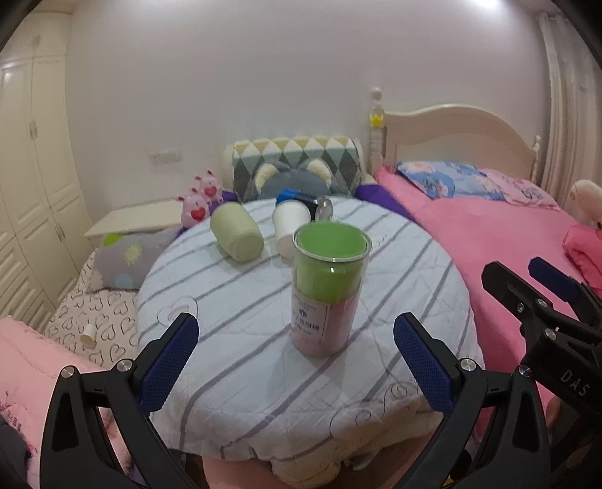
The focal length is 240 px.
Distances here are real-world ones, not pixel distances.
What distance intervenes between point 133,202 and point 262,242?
5.115 feet

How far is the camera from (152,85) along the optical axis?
0.98 meters

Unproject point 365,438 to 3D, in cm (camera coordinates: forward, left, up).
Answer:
(17.3, -6.7, -19.5)

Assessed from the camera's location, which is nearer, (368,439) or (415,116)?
(368,439)

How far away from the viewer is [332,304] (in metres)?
0.20

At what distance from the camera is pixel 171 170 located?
4.275ft

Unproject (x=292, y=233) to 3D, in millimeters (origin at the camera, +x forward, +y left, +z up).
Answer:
(369, 14, 16)

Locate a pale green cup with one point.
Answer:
(236, 238)

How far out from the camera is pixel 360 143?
1.27 metres

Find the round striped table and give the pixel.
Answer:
[231,362]

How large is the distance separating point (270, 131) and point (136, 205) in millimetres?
1107

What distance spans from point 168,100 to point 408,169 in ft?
4.77

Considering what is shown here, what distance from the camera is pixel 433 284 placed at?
1.025 ft

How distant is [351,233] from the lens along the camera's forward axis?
211 millimetres

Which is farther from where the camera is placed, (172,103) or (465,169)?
(465,169)

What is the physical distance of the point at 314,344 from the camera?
8.86 inches

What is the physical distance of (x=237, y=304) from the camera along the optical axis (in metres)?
0.30

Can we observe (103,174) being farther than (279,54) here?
Yes

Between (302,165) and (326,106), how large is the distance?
42.7 centimetres
